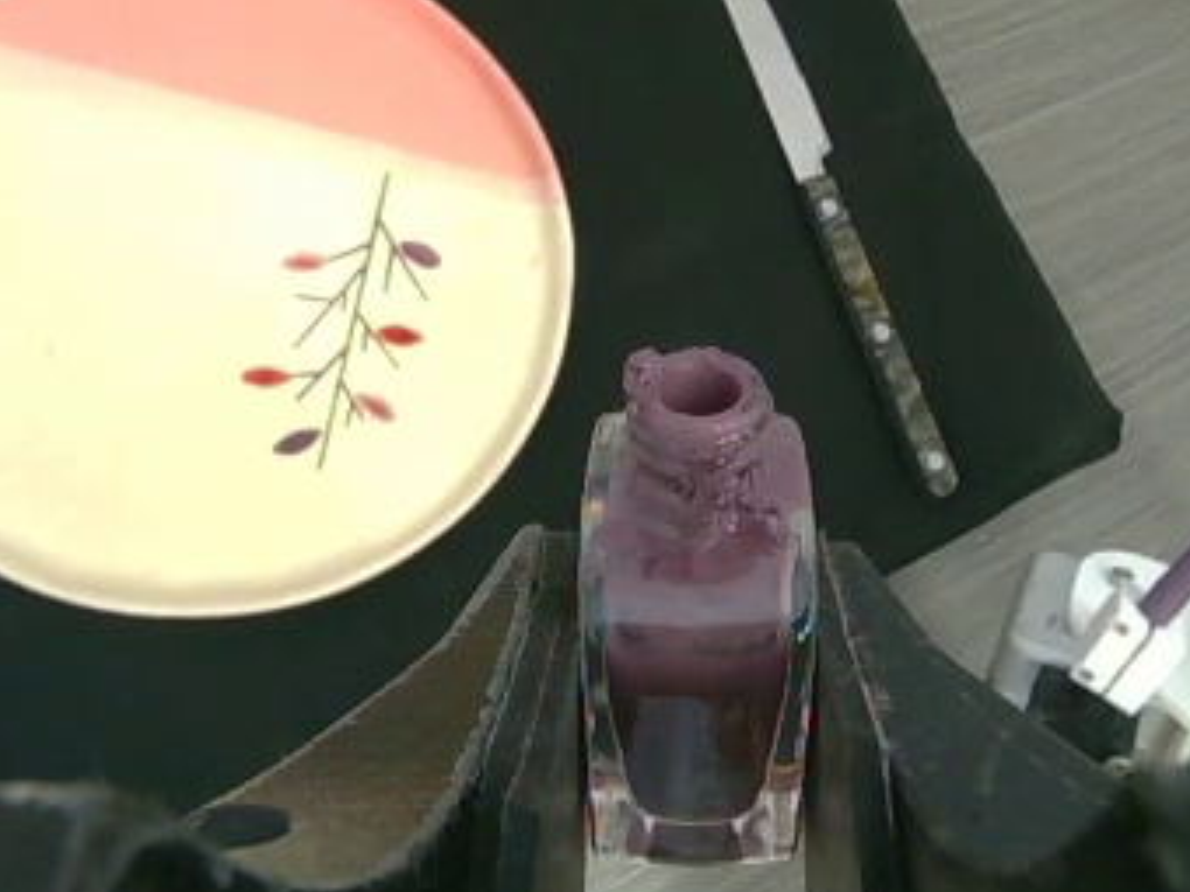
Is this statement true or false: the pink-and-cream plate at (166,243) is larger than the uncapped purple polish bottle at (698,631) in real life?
true
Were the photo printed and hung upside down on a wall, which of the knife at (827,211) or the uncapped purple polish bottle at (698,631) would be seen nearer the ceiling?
the uncapped purple polish bottle
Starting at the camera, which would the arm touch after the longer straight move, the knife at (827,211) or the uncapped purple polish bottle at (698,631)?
the knife
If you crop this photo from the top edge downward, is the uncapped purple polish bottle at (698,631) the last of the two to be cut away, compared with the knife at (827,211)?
yes
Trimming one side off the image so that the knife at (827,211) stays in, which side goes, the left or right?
left
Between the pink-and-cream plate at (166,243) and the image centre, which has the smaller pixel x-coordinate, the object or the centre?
the object
